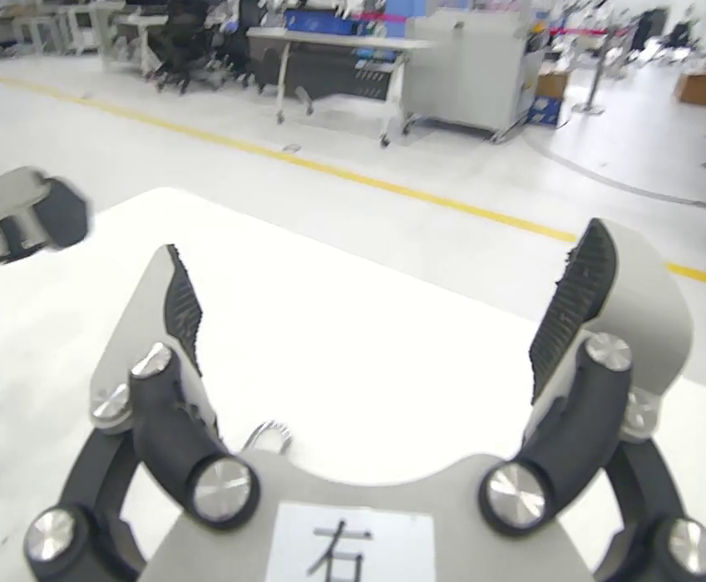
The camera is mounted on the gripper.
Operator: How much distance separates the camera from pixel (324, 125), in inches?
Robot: 134.7
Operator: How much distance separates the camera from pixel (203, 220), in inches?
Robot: 25.3
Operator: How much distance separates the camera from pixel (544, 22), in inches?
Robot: 110.6
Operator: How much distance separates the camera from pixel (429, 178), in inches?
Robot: 101.6
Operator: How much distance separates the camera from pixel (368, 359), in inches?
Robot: 17.3
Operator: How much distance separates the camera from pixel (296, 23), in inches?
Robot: 119.0
